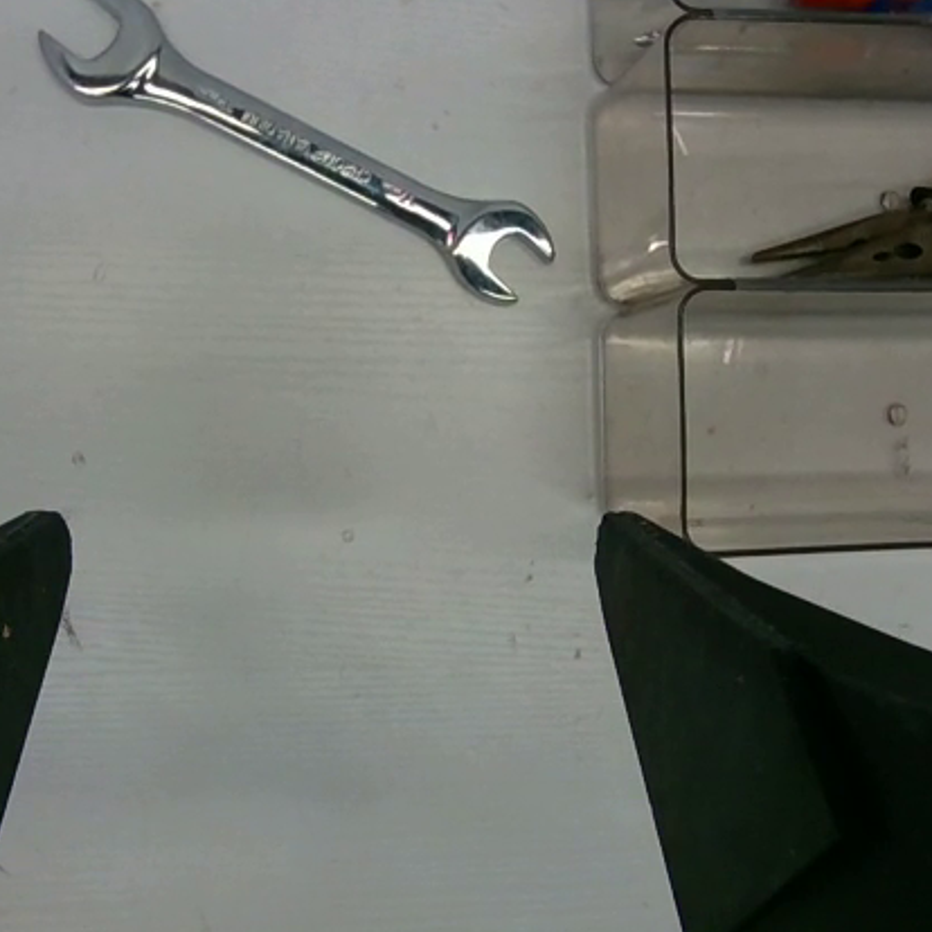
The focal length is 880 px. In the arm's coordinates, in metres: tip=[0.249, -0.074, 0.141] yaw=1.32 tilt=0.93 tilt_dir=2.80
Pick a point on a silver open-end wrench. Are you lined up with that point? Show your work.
Silver open-end wrench: at (140, 70)
Going straight down, the gripper lands at: (298, 499)
Gap right in the image ≈ -0.051 m
Gap up in the image ≈ 0.141 m
Image right, in the arm's axes = (cos(yaw), sin(yaw)) = (cos(1.32), sin(1.32)) = (0.248, 0.969)
Image up, in the arm's axes = (-sin(yaw), cos(yaw)) = (-0.969, 0.248)
Move = gap right × image right + gap up × image up = -0.051 × (0.248, 0.969) + 0.141 × (-0.969, 0.248) = (-0.149, -0.014) m
Target = tip + move = (0.249, -0.074) + (-0.149, -0.014) = (0.100, -0.088) m
Distance to move = √((-0.149)² + (-0.014)²) = 0.150 m
Lined up (within 0.02 m)? 0.150 ≥ 0.02, so no
